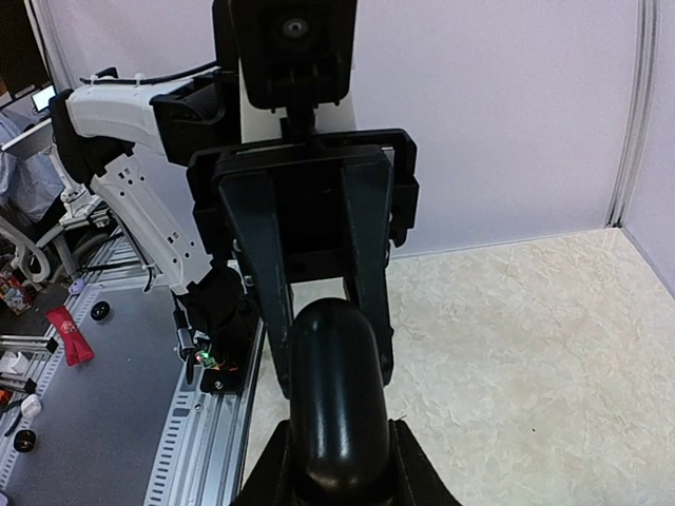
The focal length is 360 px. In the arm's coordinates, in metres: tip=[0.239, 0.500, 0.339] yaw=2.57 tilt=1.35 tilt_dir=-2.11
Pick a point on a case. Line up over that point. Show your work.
Case: at (335, 401)
Going straight down, the gripper lands at: (343, 436)
Offset right in the image ~ 0.002 m
Offset up in the image ~ -0.002 m
Image right, in the arm's axes = (cos(yaw), sin(yaw)) = (cos(2.57), sin(2.57)) = (-0.841, 0.541)
Image up, in the arm's axes = (-sin(yaw), cos(yaw)) = (-0.541, -0.841)
Move = offset right * image right + offset up * image up = 0.002 * (-0.841, 0.541) + (-0.002) * (-0.541, -0.841) = (-0.001, 0.003) m
Goal = tip + move = (0.239, 0.500) + (-0.001, 0.003) = (0.238, 0.503) m
Length of the move = sqrt((-0.001)**2 + 0.003**2) = 0.003 m
Lined up before the move (within 0.02 m)? 0.003 < 0.02, so yes
